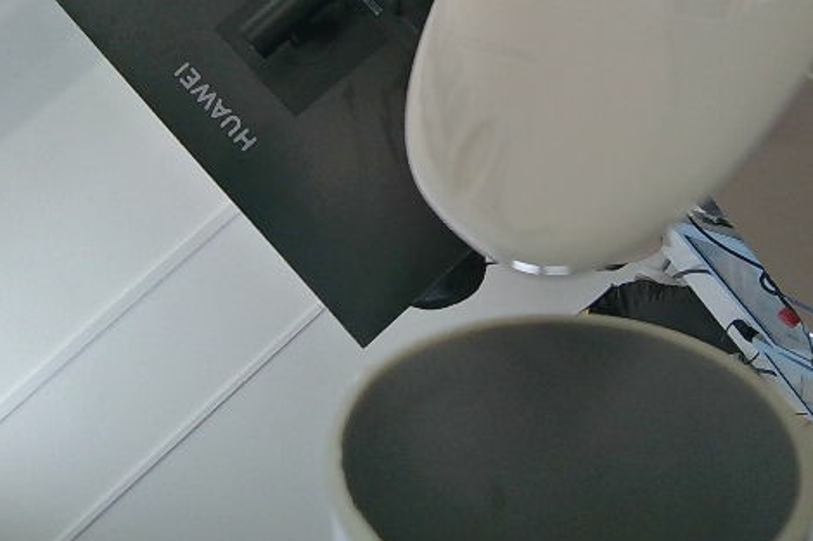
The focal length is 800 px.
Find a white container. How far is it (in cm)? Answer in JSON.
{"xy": [582, 448], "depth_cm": 17.3}
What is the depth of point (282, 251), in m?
0.755
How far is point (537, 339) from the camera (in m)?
0.172
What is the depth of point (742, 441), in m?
0.152
